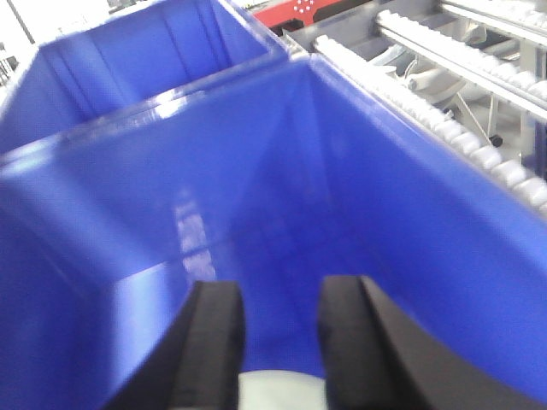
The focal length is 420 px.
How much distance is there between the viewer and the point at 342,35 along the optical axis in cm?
101.5

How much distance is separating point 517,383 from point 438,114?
0.461 metres

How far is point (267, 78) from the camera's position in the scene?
1.398 ft

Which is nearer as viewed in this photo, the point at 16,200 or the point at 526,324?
the point at 526,324

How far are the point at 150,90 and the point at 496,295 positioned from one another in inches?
30.74

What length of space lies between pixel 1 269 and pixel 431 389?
1.297 ft

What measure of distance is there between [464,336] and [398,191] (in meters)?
0.109

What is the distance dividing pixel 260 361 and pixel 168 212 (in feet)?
0.606

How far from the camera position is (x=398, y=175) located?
1.011ft

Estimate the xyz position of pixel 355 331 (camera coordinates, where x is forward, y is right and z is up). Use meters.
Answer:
(0.090, 0.017, -0.030)

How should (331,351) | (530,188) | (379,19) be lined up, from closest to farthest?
(331,351) → (530,188) → (379,19)

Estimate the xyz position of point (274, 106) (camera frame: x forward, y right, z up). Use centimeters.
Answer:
(43.0, 0.1, 8.7)

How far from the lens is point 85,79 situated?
78.2 cm

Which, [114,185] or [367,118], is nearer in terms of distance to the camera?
[367,118]

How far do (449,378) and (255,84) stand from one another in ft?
1.248

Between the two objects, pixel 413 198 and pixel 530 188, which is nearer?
pixel 413 198

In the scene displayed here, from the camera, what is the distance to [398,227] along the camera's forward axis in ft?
1.124

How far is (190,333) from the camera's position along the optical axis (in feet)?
0.292

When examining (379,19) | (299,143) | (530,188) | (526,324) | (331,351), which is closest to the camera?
(331,351)

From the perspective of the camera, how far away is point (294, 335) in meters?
0.385

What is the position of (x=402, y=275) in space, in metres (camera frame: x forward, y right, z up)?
(0.375, 0.113, -0.074)

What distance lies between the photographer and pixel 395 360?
0.253 ft

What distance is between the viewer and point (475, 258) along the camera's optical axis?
9.64 inches
